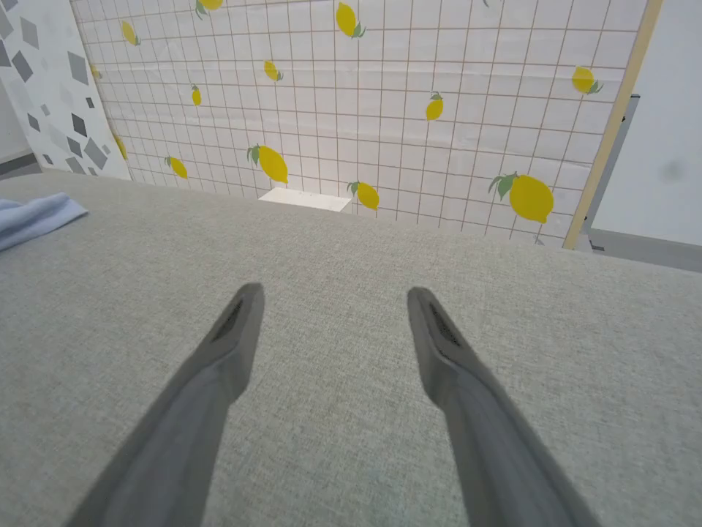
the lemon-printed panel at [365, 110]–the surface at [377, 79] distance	6.1cm
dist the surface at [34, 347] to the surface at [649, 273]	36.5cm
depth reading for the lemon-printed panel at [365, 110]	72.6cm
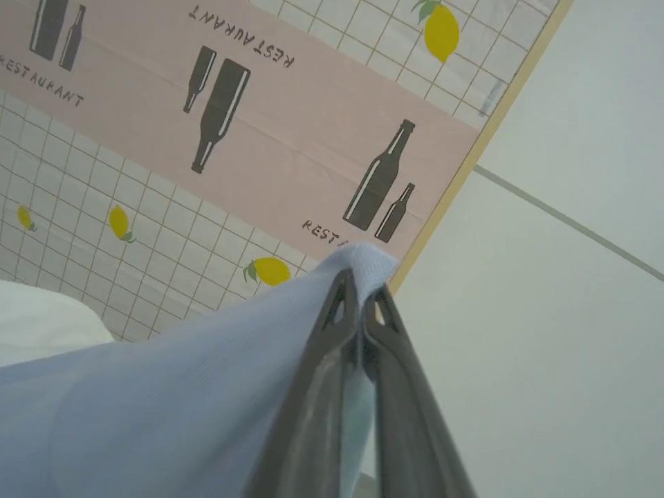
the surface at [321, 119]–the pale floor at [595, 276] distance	64.9cm
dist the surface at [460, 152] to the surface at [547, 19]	20.7cm
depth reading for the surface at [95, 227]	60.5cm
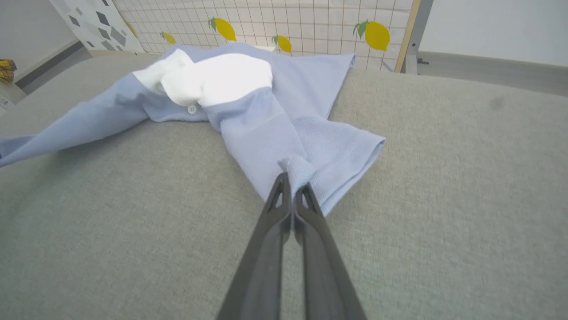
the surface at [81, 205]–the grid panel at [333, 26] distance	78.7cm
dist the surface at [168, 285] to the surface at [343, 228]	14.5cm
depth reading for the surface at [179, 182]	22.2cm
